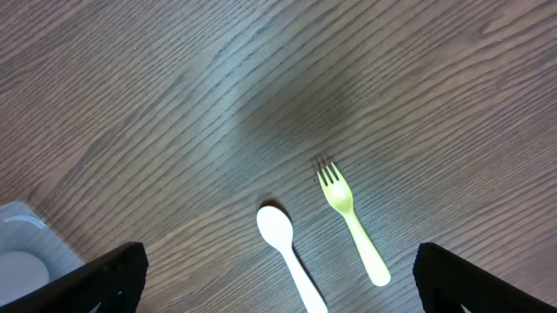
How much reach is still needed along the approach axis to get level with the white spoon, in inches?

6.5 inches.

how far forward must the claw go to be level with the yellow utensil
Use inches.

6.7 inches.

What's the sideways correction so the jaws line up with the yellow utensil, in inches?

Right: 2.4 inches.

